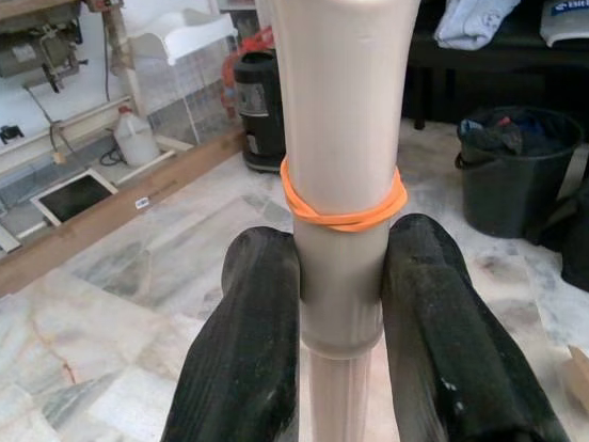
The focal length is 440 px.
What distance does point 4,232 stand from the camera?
146.9 centimetres

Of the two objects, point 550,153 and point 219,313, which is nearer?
point 219,313

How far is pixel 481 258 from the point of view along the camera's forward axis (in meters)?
1.081

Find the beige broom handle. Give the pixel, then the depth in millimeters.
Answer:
[340, 125], 72 millimeters

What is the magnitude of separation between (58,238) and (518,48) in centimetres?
140.6

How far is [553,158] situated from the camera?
0.945 meters

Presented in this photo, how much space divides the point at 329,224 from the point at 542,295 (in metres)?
1.057

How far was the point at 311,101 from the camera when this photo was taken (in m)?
0.071

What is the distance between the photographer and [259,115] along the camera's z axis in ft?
4.800

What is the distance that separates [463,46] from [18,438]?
1365 mm

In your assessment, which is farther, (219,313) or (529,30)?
(529,30)

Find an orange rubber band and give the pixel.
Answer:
(340, 221)

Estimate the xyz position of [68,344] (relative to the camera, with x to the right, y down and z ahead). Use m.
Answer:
(-0.569, 0.311, 1.121)

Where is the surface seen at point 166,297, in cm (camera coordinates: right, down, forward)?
(-34.0, 20.4, 118.4)

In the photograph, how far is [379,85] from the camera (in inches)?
2.74

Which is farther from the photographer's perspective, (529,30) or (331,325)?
(529,30)

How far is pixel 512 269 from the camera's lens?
1035 millimetres

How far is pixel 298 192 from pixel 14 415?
46.49 inches

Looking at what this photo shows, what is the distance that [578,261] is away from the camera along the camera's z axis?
92.6 centimetres
